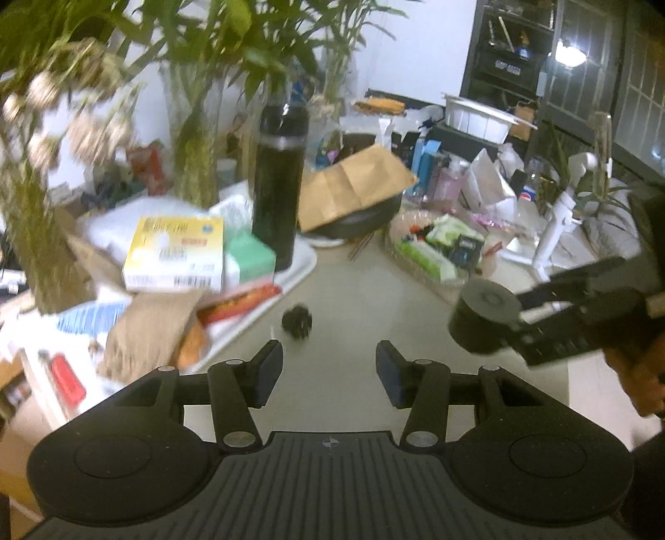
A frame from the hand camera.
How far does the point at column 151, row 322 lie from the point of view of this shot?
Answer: Approximately 25.2 cm
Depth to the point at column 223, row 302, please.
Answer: Approximately 37.6 cm
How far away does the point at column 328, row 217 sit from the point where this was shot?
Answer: Approximately 46.1 cm
